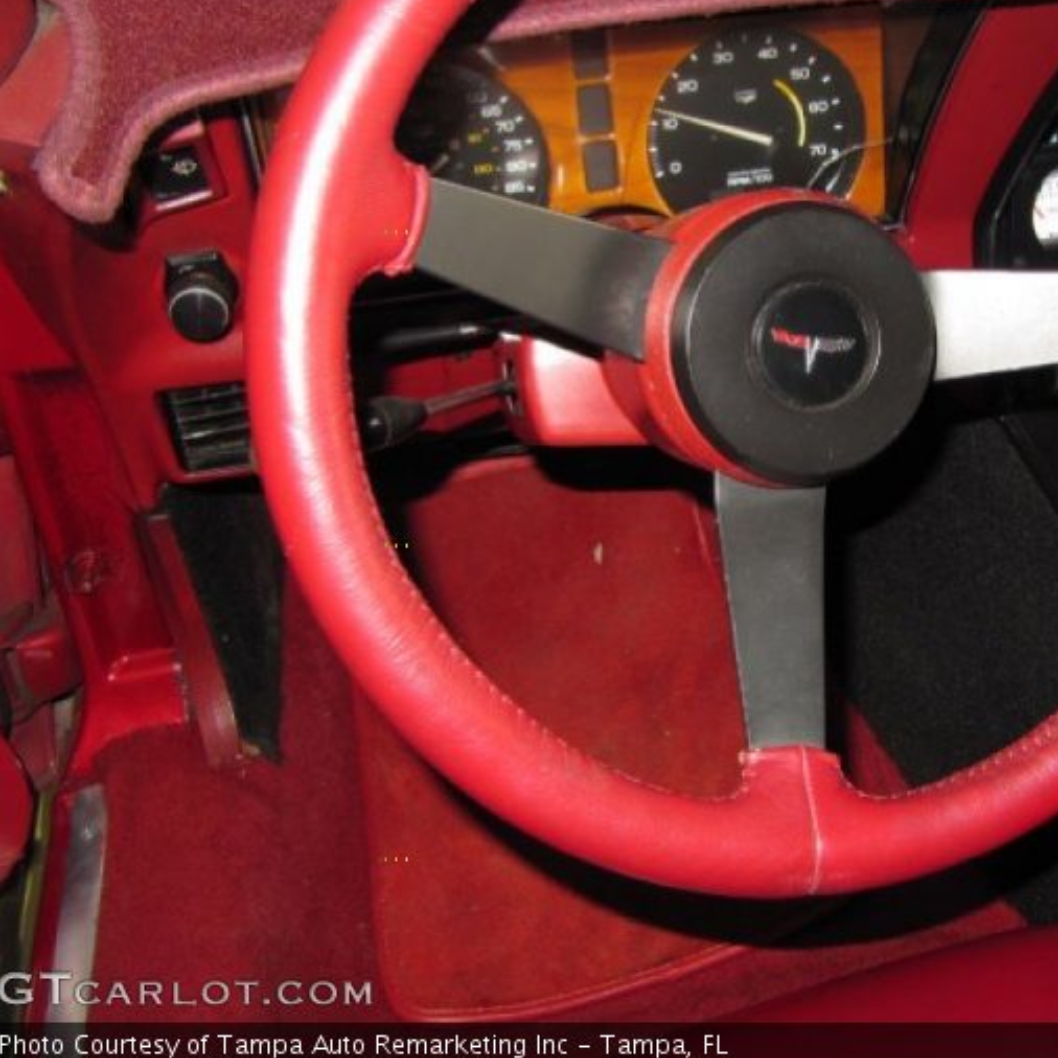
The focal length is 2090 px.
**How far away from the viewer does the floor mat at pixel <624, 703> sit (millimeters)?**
1255 millimeters, roughly.

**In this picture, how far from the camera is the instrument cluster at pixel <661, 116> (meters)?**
Approximately 0.981 meters.

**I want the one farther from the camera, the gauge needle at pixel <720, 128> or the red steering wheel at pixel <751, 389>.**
The gauge needle, I'd say.

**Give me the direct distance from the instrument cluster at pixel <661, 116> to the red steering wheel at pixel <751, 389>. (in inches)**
Straight line: 9.7 inches.

